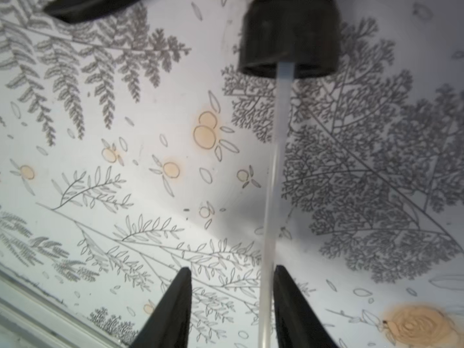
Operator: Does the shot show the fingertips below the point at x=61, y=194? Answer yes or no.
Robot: Yes.
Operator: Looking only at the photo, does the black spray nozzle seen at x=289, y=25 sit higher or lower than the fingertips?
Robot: Higher.
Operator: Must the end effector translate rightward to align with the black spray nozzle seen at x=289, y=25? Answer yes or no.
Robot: Yes.
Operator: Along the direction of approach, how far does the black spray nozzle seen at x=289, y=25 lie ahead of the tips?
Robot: Around 0.9 centimetres.
